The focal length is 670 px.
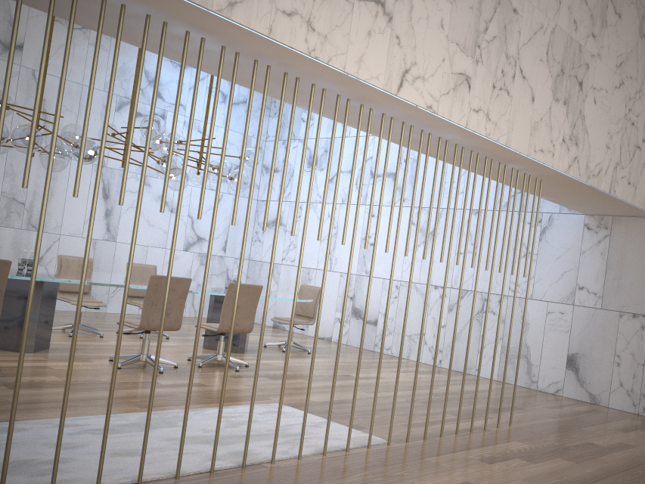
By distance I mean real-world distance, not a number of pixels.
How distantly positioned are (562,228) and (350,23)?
617 cm

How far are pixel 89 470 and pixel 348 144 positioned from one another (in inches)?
369

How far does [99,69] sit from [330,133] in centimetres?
420

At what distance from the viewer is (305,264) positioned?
12.8 m

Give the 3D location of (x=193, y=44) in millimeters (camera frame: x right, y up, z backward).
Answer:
(-761, 1172, -4018)

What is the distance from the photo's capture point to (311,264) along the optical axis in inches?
499

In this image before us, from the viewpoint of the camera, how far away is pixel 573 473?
16.5ft

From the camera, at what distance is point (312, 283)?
41.3 ft

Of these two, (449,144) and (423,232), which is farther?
(423,232)

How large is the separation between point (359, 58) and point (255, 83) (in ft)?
2.80

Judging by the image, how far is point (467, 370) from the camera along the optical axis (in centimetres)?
1006

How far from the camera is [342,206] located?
1230 cm

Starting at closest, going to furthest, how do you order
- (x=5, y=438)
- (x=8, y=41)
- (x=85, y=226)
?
(x=5, y=438) → (x=8, y=41) → (x=85, y=226)

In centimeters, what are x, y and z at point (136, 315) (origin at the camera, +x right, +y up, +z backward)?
(-331, -131, -1201)

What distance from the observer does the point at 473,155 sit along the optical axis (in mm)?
6127

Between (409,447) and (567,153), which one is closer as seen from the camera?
(409,447)

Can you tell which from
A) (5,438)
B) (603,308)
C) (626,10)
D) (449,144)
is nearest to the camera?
(5,438)

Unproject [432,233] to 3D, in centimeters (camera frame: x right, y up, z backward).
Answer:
(178, 14, -1082)

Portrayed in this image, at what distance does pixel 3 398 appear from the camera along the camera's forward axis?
5079 mm

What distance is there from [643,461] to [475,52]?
12.4 ft

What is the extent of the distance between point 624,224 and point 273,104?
7.76 m

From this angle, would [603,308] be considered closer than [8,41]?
Yes

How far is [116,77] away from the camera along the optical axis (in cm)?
1164
